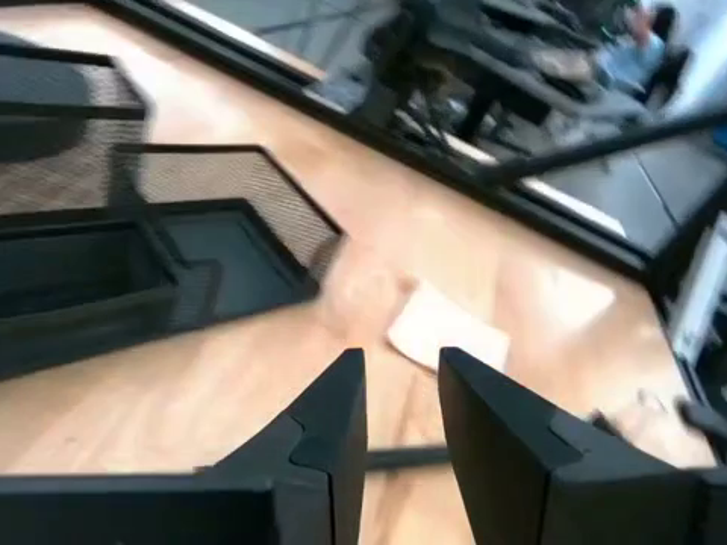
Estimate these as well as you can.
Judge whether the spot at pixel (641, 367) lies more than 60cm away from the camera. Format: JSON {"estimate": false}
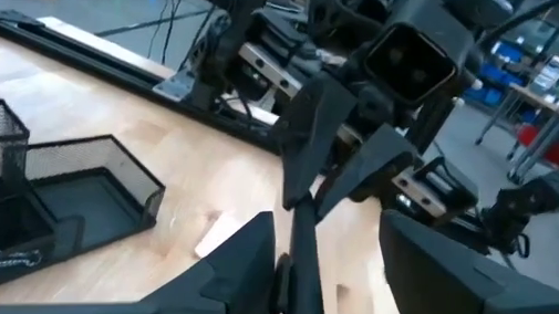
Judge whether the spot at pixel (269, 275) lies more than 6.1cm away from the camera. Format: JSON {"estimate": true}
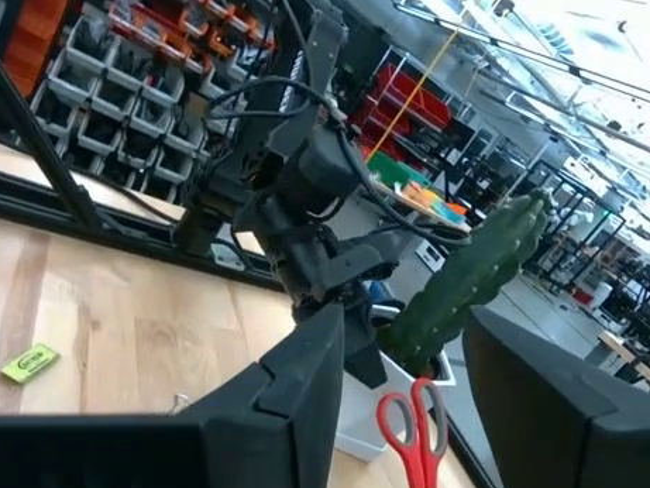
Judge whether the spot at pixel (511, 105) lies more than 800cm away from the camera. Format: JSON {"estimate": false}
